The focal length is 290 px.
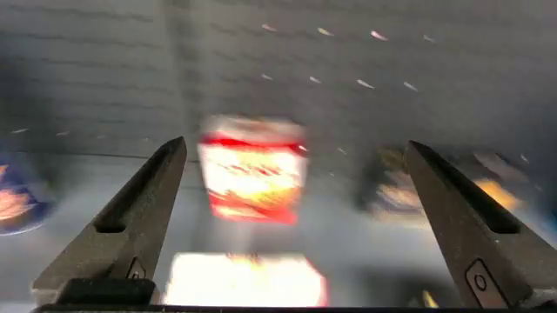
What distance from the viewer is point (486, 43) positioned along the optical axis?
0.887 feet

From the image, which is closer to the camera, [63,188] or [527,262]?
[527,262]

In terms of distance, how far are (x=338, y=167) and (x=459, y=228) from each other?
0.287 meters

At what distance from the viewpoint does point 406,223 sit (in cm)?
41.3

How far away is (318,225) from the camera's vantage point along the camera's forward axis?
404 mm

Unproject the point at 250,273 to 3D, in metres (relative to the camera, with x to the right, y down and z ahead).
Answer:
(-0.020, 0.088, 0.211)

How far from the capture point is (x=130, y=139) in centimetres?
33.2

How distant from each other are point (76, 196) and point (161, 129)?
0.626 ft

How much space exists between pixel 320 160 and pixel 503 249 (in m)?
0.291

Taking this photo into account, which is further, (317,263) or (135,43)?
(317,263)

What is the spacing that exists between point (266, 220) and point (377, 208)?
15.7cm

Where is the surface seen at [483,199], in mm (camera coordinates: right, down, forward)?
(62, 13, 85)

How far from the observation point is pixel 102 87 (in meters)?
0.289

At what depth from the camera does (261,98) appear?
299 mm

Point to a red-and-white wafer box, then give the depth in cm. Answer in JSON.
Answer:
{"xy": [252, 169], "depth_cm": 32.4}

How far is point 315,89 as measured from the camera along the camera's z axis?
295 millimetres

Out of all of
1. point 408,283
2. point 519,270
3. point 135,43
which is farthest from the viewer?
point 408,283

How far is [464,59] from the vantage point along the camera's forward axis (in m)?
0.280
